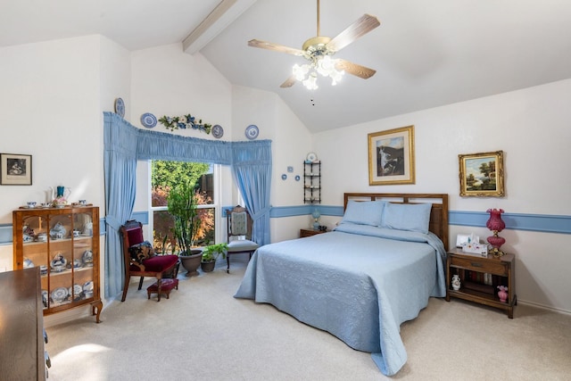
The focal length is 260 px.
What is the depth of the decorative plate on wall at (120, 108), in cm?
345.3
